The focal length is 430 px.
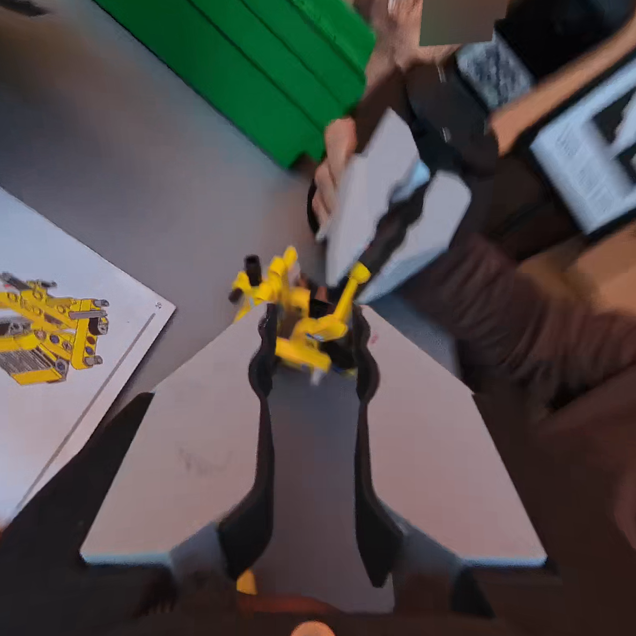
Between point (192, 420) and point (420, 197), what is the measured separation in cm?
18.0

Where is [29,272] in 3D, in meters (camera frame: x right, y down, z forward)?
(-0.117, -0.018, 0.177)

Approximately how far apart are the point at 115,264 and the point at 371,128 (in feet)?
0.458

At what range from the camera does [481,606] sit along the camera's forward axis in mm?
56

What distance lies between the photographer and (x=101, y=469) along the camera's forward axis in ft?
0.244

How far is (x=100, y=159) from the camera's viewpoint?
0.809ft

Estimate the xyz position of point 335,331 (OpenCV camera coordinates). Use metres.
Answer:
(0.007, 0.006, 0.175)

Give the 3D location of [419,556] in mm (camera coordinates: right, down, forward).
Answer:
(16, 37, 64)

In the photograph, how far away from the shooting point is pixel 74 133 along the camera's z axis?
0.245m

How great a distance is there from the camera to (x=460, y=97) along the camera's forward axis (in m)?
0.255

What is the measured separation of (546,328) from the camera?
0.418 meters

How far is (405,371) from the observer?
0.327ft

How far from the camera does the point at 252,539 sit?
71mm

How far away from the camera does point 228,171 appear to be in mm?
328

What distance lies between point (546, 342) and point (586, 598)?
406 millimetres
